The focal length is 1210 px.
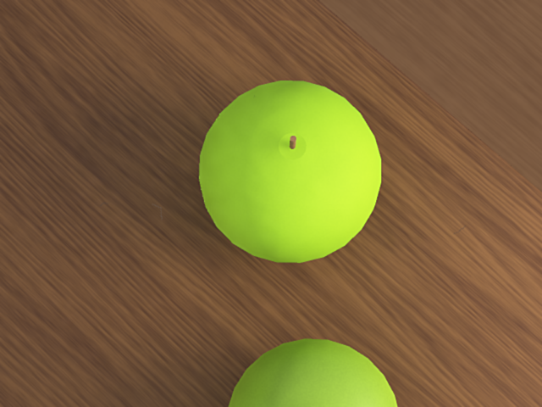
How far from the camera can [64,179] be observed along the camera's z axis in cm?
55.8

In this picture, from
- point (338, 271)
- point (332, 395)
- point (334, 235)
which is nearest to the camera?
point (332, 395)

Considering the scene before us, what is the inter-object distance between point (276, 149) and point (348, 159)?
1.19 inches

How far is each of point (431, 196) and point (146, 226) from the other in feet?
0.433

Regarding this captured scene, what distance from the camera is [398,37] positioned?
4.038 feet

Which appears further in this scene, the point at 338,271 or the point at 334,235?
the point at 338,271

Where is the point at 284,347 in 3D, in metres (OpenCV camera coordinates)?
(0.005, 0.059, 0.491)

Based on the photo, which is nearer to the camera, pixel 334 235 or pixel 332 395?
pixel 332 395

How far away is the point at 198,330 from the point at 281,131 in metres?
0.106

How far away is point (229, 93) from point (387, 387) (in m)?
0.164

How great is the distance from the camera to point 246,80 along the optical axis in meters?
0.571

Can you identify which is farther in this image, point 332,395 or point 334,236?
point 334,236

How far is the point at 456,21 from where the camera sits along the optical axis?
123.6 centimetres

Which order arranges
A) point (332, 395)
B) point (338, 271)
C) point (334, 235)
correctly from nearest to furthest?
point (332, 395), point (334, 235), point (338, 271)

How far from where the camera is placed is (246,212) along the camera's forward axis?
0.492 meters

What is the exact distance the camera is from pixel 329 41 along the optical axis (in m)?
0.577

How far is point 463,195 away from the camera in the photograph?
558 mm

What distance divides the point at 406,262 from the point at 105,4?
190 millimetres

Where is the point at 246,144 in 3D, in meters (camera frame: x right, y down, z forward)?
(-0.010, -0.024, 0.490)

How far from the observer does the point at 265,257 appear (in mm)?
513

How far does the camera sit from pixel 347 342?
539 mm

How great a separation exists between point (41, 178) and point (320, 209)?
0.144 meters

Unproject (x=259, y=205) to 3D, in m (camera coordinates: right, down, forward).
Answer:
(-0.005, 0.001, 0.489)
